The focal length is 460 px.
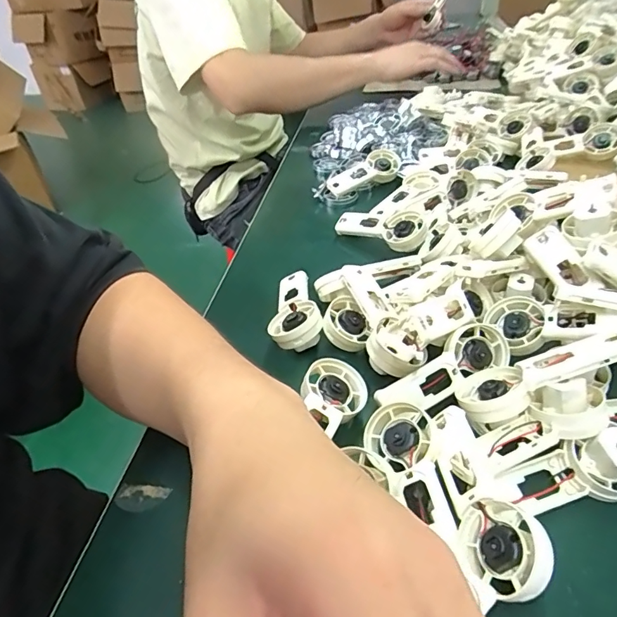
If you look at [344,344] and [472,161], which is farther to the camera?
[472,161]

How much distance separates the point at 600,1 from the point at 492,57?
197mm

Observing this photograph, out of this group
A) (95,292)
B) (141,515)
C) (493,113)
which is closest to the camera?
(141,515)

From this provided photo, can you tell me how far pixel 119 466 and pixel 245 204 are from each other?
1.921 feet

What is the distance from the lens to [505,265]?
336mm

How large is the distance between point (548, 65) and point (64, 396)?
760 millimetres

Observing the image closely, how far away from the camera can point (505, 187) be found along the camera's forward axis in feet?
1.54

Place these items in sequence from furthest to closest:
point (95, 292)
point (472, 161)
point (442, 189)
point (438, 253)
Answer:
point (472, 161), point (442, 189), point (438, 253), point (95, 292)

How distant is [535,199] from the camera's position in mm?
380

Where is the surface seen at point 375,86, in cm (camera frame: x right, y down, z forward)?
(12.5, -41.2, 86.4)

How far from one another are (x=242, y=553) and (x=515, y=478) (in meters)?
0.18

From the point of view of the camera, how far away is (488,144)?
0.57 m

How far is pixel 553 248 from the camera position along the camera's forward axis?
32.8 cm

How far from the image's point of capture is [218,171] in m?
1.02

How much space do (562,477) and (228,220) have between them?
890mm

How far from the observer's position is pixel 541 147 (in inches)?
20.90

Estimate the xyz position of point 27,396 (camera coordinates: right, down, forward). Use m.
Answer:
(-0.180, 0.056, 0.297)

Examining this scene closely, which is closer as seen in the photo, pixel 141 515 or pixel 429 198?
pixel 141 515

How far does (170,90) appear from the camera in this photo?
3.115 feet

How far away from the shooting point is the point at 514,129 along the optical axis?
1.951ft

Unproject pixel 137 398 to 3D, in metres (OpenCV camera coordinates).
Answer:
(-0.092, 0.048, 0.247)

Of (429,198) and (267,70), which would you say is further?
(267,70)

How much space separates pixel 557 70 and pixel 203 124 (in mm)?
660
